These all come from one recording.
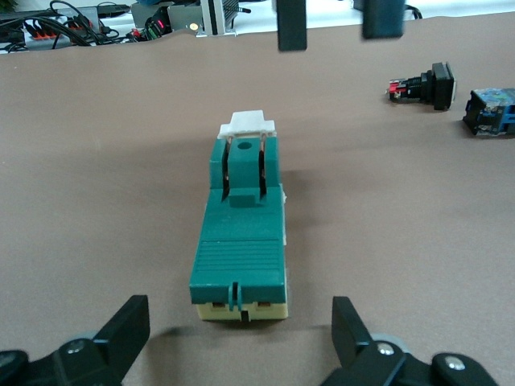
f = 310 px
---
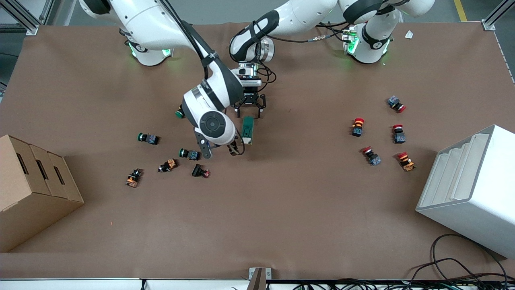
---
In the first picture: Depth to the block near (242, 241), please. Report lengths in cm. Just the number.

15.5

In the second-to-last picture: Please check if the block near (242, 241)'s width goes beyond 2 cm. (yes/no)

yes

